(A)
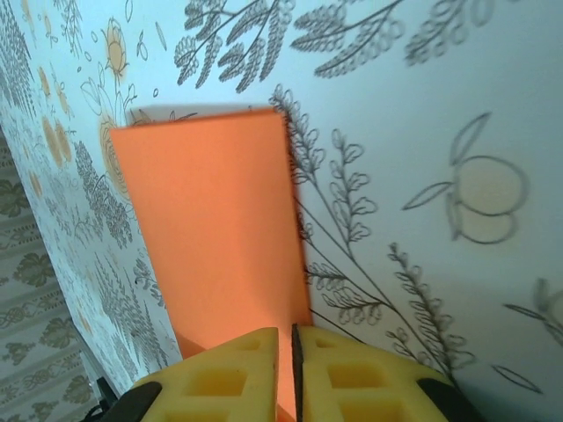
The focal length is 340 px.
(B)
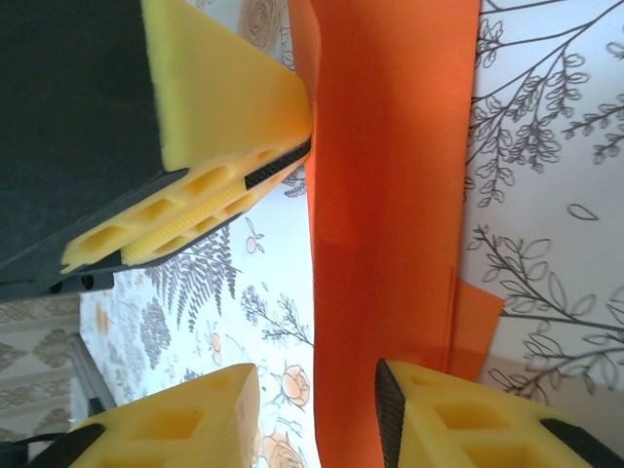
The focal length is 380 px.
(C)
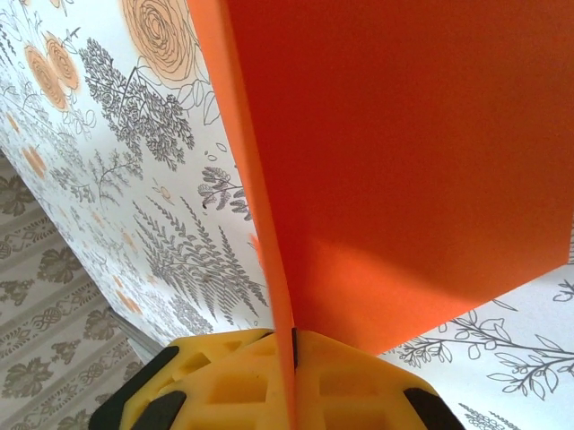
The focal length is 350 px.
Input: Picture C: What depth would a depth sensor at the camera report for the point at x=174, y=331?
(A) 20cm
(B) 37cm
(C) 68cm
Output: B
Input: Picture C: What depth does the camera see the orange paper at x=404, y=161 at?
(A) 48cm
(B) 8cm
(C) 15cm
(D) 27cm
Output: B
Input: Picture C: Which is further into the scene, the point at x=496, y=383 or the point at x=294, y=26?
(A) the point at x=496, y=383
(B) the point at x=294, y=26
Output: A
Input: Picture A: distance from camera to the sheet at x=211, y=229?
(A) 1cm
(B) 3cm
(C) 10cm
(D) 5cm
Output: C
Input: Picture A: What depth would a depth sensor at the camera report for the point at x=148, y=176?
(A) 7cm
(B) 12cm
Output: B
